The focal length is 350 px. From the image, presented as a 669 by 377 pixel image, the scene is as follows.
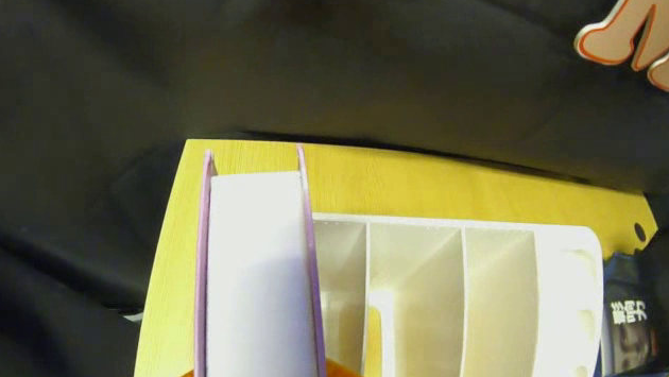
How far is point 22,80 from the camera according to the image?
23.9 cm

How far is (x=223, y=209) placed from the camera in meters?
0.123

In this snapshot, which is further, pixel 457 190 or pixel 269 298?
pixel 457 190

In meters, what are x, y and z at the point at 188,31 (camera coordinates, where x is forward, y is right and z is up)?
(0.315, -0.149, 0.203)

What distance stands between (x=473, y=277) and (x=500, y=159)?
0.275 metres

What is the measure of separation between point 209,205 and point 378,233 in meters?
0.183

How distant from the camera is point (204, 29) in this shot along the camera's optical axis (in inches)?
12.45

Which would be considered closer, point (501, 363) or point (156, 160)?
point (501, 363)

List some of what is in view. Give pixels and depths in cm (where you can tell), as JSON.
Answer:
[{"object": "white bookshelf", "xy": [473, 323]}, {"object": "yellow table", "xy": [397, 190], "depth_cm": 54.1}, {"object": "book", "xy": [262, 344], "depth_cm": 9.3}]

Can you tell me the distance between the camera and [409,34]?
1.053 ft

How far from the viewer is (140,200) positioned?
487mm

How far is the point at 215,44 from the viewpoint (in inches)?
13.33

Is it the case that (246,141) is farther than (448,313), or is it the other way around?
(246,141)

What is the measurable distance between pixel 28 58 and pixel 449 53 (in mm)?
460

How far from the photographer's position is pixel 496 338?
31.0 cm

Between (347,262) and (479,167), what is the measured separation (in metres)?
0.419

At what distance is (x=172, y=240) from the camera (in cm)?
40.8

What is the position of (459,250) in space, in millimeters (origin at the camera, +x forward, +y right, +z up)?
(279, 111, -57)
